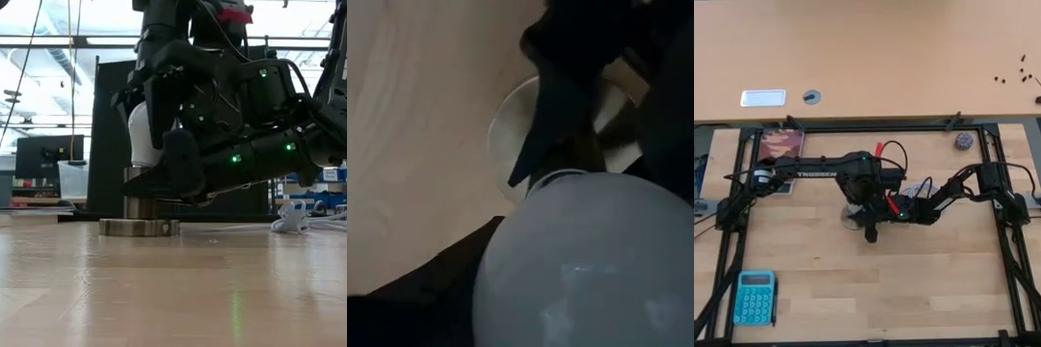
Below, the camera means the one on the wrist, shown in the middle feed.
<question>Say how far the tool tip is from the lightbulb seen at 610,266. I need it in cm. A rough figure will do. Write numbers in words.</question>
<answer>Four centimetres</answer>
